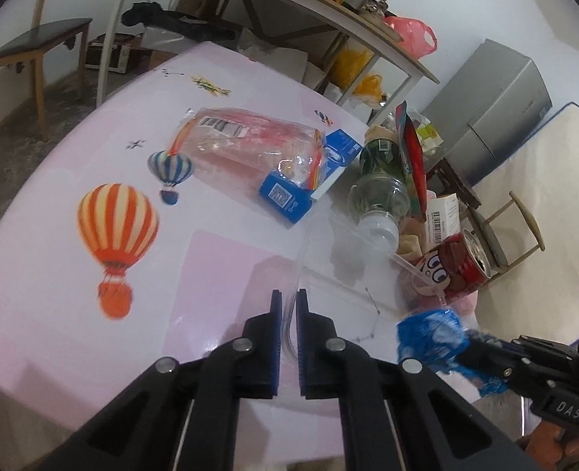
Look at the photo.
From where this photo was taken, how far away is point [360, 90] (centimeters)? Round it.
149 cm
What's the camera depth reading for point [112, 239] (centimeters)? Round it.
13 cm
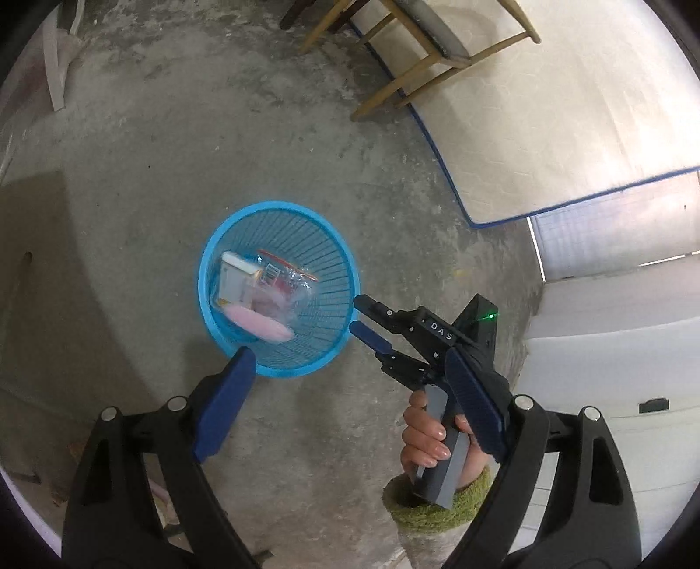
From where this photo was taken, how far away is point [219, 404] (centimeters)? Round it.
8 cm
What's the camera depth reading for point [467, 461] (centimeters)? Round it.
19 cm
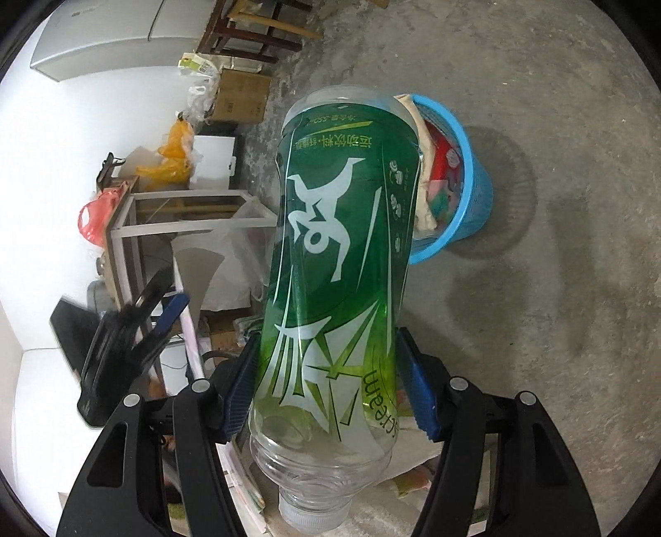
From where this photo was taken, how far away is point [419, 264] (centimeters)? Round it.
54 cm
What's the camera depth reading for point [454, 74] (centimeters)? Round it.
36 cm
